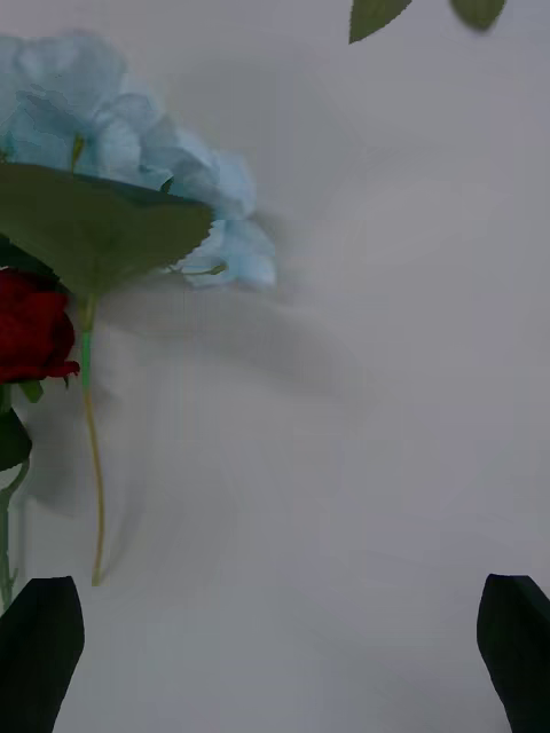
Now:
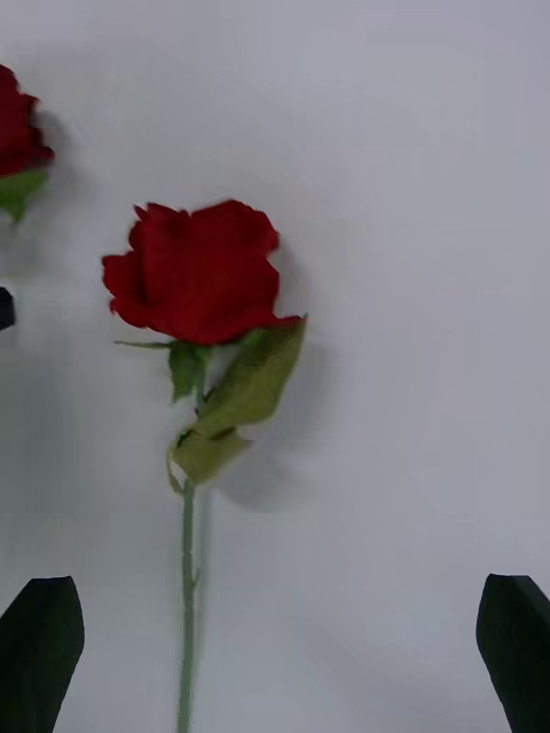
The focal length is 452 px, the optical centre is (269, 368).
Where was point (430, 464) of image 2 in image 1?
[194, 475]
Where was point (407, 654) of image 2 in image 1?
[183, 629]
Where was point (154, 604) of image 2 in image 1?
out of view
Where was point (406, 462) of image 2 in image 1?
[176, 473]
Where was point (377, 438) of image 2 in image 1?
[154, 453]
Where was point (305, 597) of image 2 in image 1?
[104, 586]
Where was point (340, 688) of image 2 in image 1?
[134, 660]
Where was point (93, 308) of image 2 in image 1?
out of view
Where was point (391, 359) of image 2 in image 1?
[163, 389]
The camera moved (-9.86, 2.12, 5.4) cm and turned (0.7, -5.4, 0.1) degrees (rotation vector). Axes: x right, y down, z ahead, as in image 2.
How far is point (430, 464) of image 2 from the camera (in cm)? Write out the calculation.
Match in image 1: (194, 475)
Lens distortion: small
Without the rotation = (194, 475) rotated by (-0.7, 5.4, -0.1) degrees = (237, 480)
Shift in x = 237 − 430 = -193 px
Pixels from centre = 237 − 269 = -32 px
Depth = (focal length × move right − pixels from centre × move ahead) ÷ shift = (452 × (-9.86) − (-32) × 5.4) ÷ (-193) = (-4456.72 − (-172.8)) ÷ (-193) = -4283.92 ÷ (-193) = 22.2 cm
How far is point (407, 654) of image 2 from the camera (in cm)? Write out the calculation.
Match in image 1: (183, 629)
Lens distortion: small
Without the rotation = (183, 629) rotated by (-0.7, 5.4, -0.1) degrees = (226, 633)
Shift in x = 226 − 407 = -181 px
Pixels from centre = 226 − 269 = -43 px
Depth = (focal length × move right − pixels from centre × move ahead) ÷ shift = (452 × (-9.86) − (-43) × 5.4) ÷ (-181) = (-4456.72 − (-232.2)) ÷ (-181) = -4224.52 ÷ (-181) = 23.3 cm
